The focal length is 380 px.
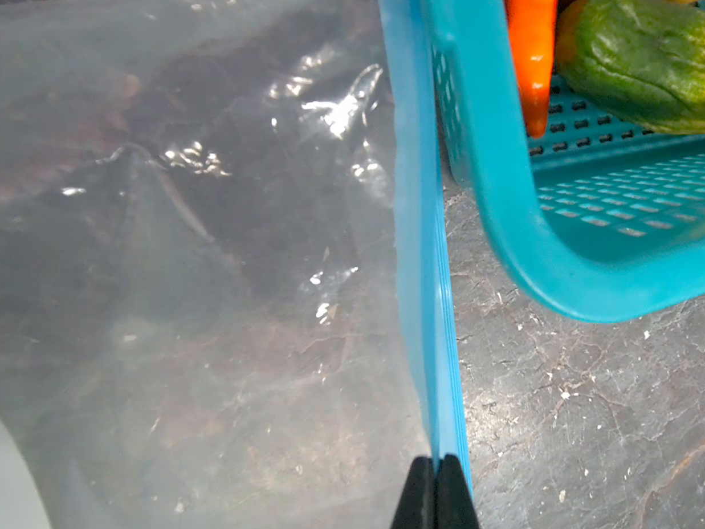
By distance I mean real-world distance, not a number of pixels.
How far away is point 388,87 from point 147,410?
6.37 inches

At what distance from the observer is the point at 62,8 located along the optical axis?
0.162 metres

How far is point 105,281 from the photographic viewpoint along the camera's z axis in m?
0.169

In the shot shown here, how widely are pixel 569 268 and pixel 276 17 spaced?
6.08 inches

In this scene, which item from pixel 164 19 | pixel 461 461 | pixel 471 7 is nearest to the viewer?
pixel 471 7

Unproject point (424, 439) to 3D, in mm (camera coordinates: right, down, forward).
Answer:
(37, 81, 187)

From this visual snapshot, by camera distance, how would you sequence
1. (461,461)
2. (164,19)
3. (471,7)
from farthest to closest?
(461,461)
(164,19)
(471,7)

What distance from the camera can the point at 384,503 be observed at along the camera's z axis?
0.614ft

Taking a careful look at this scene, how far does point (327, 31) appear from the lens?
171 millimetres

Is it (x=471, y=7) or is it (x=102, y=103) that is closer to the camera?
(x=471, y=7)

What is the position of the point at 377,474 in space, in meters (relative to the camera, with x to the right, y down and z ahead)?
(0.013, 0.094, 0.186)

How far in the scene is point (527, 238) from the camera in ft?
0.258

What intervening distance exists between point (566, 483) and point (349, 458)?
12.7 centimetres

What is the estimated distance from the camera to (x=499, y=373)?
0.624ft

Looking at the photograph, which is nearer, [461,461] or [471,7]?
[471,7]

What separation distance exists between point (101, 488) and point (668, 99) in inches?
11.03

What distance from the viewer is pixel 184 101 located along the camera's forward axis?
16.8cm

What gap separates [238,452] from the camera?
17.9 cm

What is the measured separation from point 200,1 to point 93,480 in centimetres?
17.9

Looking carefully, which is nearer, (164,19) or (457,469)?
(457,469)

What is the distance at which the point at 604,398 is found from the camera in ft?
0.652

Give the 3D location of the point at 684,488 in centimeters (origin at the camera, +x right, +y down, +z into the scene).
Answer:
(21.4, 13.7, 21.0)

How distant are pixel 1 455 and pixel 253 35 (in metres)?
0.175
